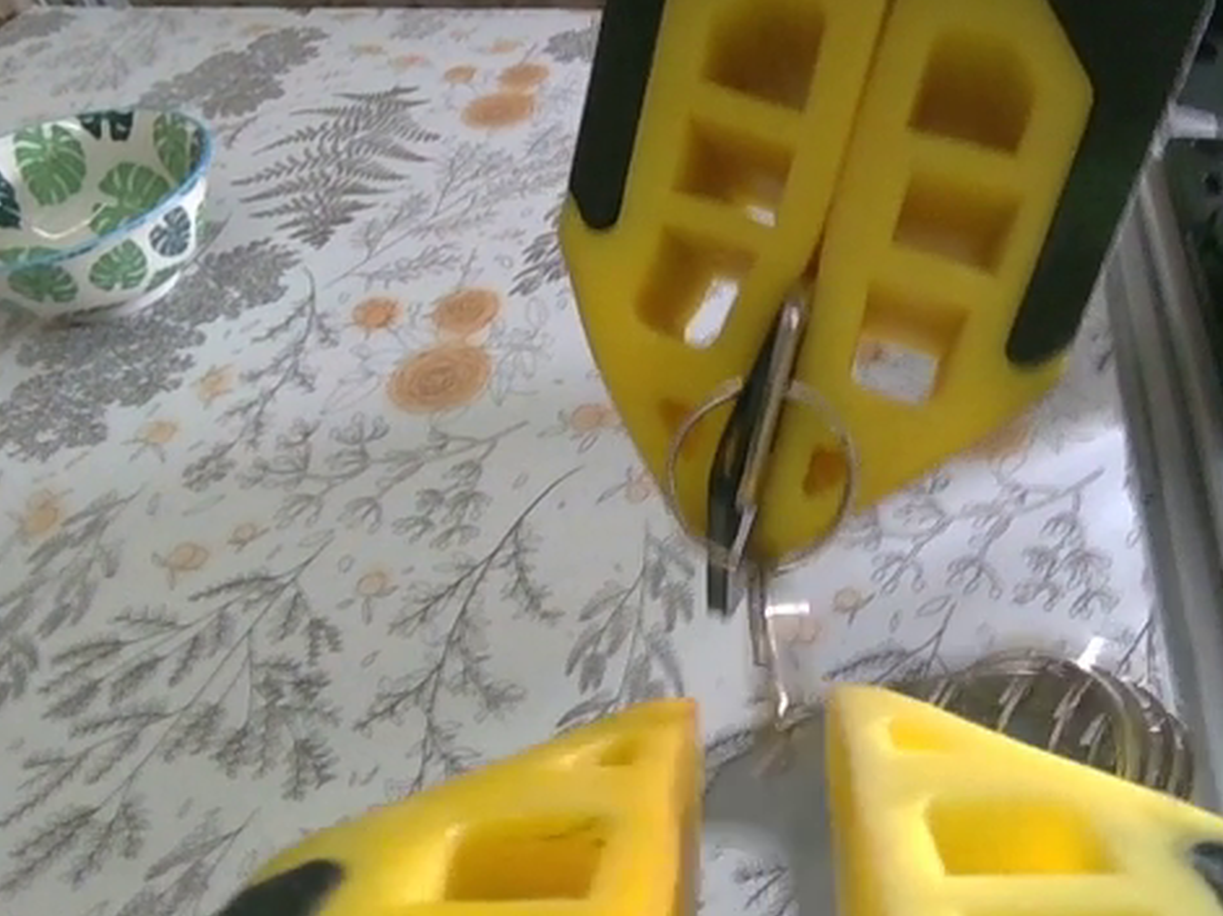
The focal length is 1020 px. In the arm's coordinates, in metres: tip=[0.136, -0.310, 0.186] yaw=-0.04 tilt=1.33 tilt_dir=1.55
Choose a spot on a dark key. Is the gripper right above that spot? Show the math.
Dark key: at (737, 500)
Where the gripper would land: below the image
Error right in the image ≈ -0.001 m
Error up in the image ≈ 0.020 m
Image right, in the arm's axes = (cos(yaw), sin(yaw)) = (cos(-0.04), sin(-0.04)) = (0.999, -0.040)
Image up, in the arm's axes = (-sin(yaw), cos(yaw)) = (0.040, 0.999)
Move = error right * image right + error up * image up = -0.001 * (0.999, -0.040) + 0.020 * (0.040, 0.999) = (0.000, 0.020) m
New position = tip + move = (0.136, -0.310) + (0.000, 0.020) = (0.136, -0.290) m
Length of the move = sqrt(0.000^2 + 0.020^2) = 0.02000 m
Lined up (within 0.02 m)? 0.02000 >= 0.02, so no
